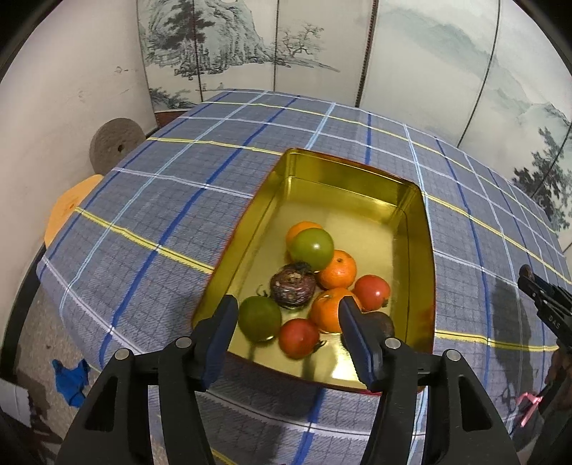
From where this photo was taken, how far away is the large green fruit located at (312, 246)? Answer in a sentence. Looking through the camera, the large green fruit located at (312, 246) is about 16.6 cm away.
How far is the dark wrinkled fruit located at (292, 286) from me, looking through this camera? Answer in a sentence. The distance from the camera to the dark wrinkled fruit located at (292, 286) is 17.8 cm.
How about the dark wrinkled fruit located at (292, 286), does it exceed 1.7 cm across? yes
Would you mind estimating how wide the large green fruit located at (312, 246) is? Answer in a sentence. A gripper closing on the large green fruit located at (312, 246) needs an opening of about 3.4 cm.
